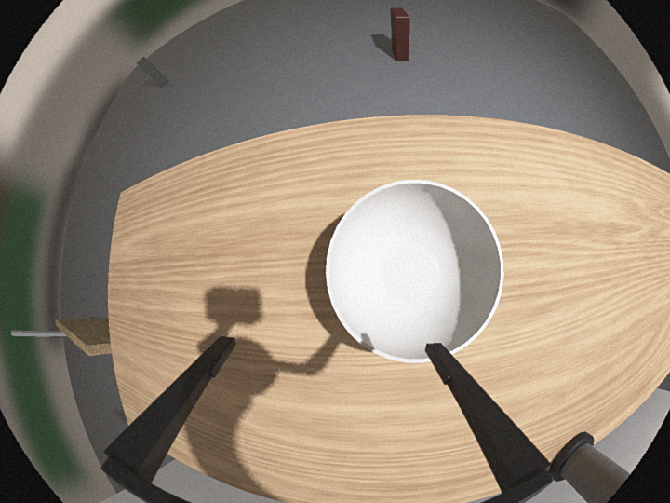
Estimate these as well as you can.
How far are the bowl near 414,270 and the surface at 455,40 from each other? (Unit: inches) About 78.7 in
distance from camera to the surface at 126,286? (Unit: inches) About 11.6 in
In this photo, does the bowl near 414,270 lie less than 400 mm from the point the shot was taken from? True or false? True
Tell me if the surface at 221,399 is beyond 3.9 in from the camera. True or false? True
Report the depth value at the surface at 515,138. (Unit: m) About 0.213 m
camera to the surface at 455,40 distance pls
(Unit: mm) About 1043 mm
